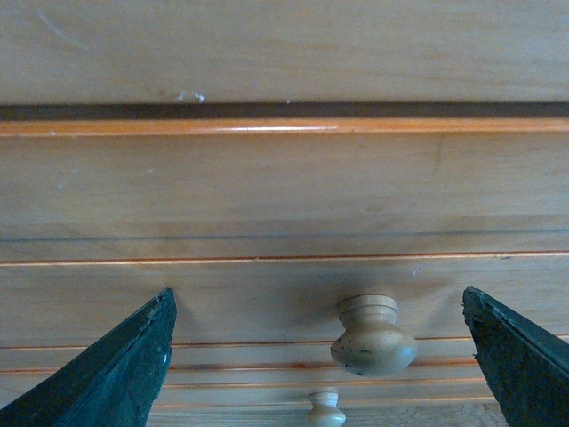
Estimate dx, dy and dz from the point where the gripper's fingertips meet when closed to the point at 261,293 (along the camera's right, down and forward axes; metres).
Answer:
(-0.015, -0.001, 0.001)

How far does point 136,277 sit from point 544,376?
0.10m

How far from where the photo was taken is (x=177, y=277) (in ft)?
0.31

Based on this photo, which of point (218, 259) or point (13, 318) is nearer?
point (218, 259)

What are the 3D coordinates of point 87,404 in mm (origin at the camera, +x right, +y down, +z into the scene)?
(-36, 34, 63)

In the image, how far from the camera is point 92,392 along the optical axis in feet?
0.21

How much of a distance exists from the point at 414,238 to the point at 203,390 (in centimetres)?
16.7

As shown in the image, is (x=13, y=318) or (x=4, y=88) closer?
(x=4, y=88)

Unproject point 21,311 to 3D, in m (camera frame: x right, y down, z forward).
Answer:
(-0.081, 0.029, 0.107)

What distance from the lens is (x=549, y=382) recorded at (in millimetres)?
71

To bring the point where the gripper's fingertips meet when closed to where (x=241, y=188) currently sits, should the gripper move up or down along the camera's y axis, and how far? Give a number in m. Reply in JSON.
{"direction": "up", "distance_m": 0.028}

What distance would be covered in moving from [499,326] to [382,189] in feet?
0.16

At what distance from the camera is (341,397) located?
0.23m

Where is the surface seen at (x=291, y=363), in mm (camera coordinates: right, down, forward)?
(3, 66, 161)

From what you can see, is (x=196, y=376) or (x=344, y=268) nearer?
(x=344, y=268)

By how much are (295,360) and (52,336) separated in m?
0.10

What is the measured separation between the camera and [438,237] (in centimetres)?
8.2

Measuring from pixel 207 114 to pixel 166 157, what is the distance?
0.01 meters

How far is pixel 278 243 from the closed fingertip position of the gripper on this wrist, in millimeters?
27

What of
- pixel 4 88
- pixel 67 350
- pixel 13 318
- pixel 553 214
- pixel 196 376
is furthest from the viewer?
pixel 196 376

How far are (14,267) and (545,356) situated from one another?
0.406 ft

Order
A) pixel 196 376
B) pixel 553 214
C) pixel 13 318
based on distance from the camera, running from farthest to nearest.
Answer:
pixel 196 376 → pixel 13 318 → pixel 553 214

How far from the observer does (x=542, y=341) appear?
0.246 feet

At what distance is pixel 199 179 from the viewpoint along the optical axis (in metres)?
0.07

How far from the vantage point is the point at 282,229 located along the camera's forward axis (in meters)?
0.08

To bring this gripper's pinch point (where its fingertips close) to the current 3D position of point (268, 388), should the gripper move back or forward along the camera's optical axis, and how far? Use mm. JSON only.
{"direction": "forward", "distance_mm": 101}

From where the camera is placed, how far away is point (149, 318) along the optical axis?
0.271ft
